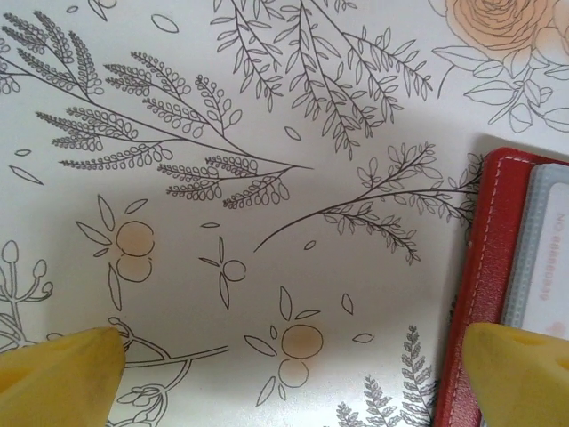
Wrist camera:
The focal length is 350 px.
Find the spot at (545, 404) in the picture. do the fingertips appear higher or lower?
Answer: The fingertips are higher in the picture.
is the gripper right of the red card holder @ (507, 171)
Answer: no
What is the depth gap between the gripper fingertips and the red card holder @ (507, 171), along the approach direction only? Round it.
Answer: Looks like 3 centimeters.
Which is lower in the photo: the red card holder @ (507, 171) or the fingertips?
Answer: In the photo, the fingertips appear lower than the red card holder @ (507, 171).
